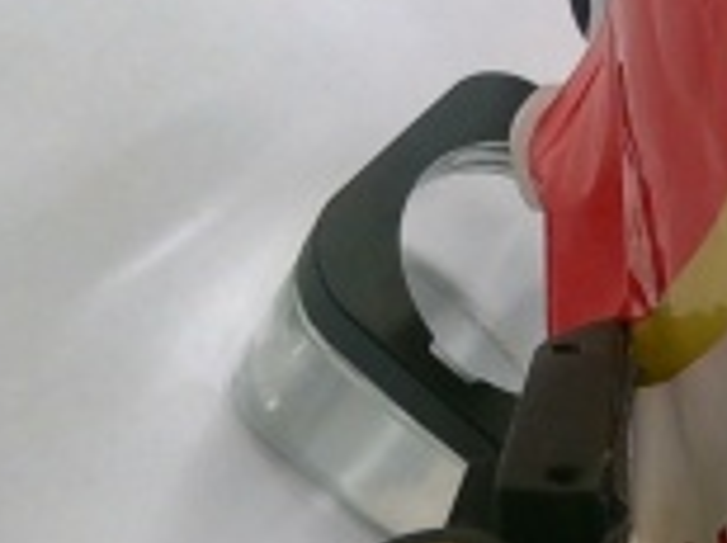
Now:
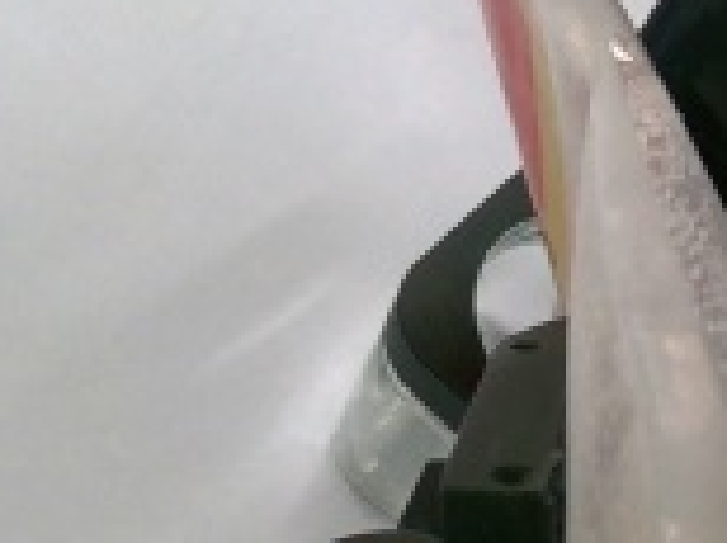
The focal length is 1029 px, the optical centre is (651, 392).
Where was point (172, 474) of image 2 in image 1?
[49, 419]
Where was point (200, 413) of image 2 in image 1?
[80, 349]
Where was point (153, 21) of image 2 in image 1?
out of view
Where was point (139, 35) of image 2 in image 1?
out of view
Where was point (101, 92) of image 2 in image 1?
out of view
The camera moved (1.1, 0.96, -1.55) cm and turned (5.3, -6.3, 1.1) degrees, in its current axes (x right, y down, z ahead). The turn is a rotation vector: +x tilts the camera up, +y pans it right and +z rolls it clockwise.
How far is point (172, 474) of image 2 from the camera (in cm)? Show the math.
In image 1: (49, 419)
Lens distortion: small
With the camera's turn undone = (49, 419) rotated by (-5.3, 6.3, -1.1) degrees = (190, 521)
Shift in y = 521 - 474 = 47 px
Pixels from centre = 521 - 392 = 129 px
Depth = (focal length * move down - pixels from centre * move ahead) / shift = (1029 * 0.96 - 129 * (-1.55)) / 47 = (987.84 - (-199.95)) / 47 = 1187.79 / 47 = 25.3 cm
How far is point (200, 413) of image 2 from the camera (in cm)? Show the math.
In image 1: (80, 349)
Lens distortion: small
With the camera's turn undone = (80, 349) rotated by (-5.3, 6.3, -1.1) degrees = (220, 453)
Shift in y = 453 - 413 = 40 px
Pixels from centre = 453 - 392 = 61 px
Depth = (focal length * move down - pixels from centre * move ahead) / shift = (1029 * 0.96 - 61 * (-1.55)) / 40 = (987.84 - (-94.55)) / 40 = 1082.39 / 40 = 27.1 cm
